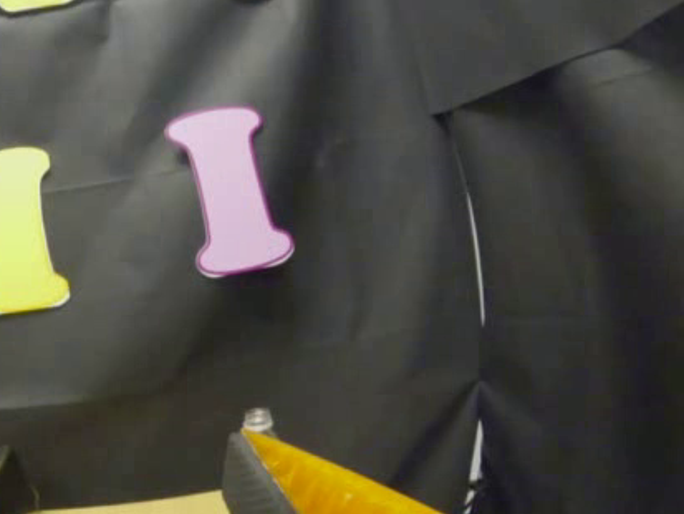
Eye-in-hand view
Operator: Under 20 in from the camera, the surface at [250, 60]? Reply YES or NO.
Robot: NO.
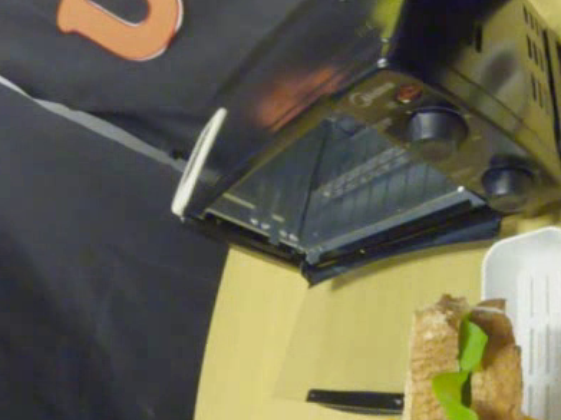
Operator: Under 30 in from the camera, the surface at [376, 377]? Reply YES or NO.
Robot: YES.
